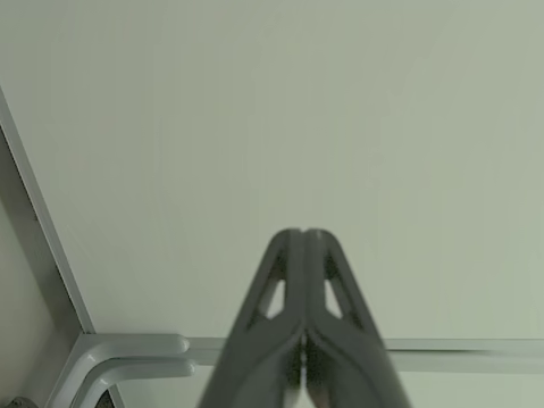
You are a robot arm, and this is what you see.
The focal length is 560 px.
Point (x=494, y=381) and point (x=8, y=63): which is further from the camera?
=> Point (x=494, y=381)
Point (x=64, y=248) and point (x=406, y=72): which is further from the camera?
=> Point (x=64, y=248)
Point (x=151, y=52) and point (x=1, y=297): which is further from the camera?
=> Point (x=1, y=297)
Is point (x=147, y=50) more than 50 cm from where the picture was taken? Answer yes or no.
=> Yes
